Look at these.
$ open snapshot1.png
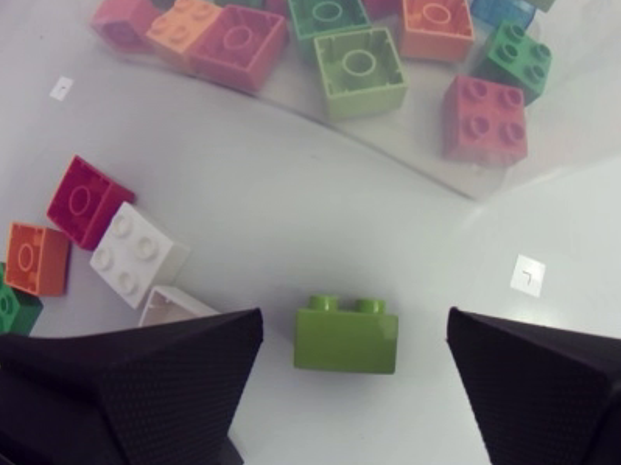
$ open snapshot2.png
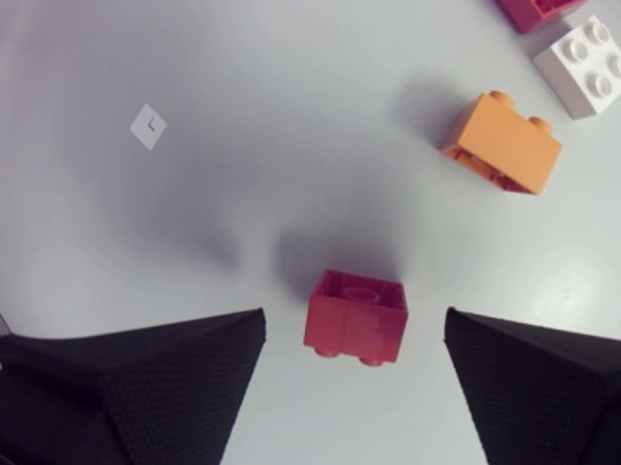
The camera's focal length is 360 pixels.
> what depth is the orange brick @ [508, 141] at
Depth: 91 millimetres.
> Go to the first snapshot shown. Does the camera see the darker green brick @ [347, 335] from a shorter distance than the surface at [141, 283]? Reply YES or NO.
YES
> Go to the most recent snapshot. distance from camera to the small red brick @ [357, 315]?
Its depth is about 108 millimetres.
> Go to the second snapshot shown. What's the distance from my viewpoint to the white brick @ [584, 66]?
It's 90 millimetres away.
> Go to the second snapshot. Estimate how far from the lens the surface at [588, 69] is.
The surface at [588, 69] sits about 90 millimetres away.
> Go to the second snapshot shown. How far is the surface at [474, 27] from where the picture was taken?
Estimated at 113 millimetres.
